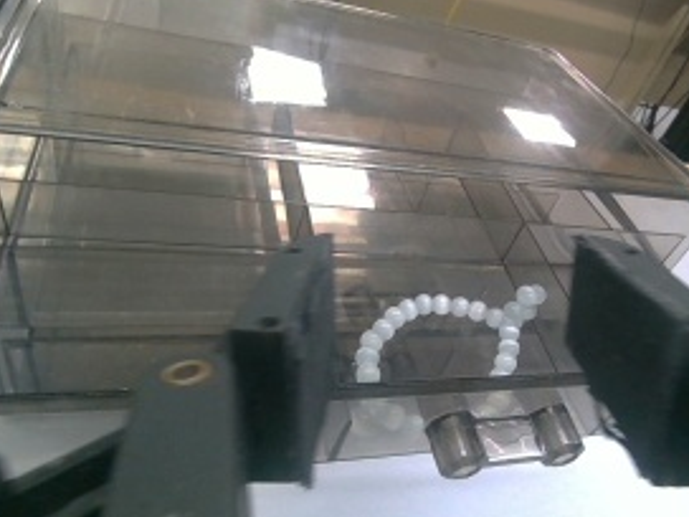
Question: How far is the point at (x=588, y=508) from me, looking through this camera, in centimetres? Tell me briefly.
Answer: The point at (x=588, y=508) has a depth from the camera of 20.1 cm.

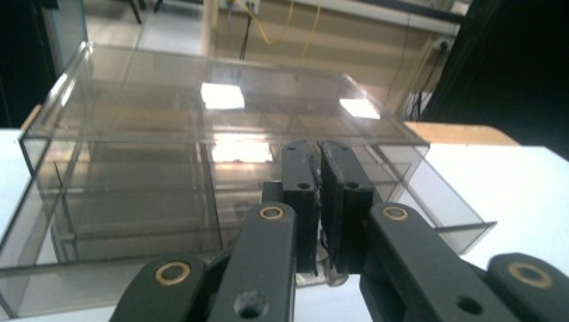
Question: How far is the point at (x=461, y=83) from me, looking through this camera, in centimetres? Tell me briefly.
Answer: The point at (x=461, y=83) has a depth from the camera of 137.0 cm.

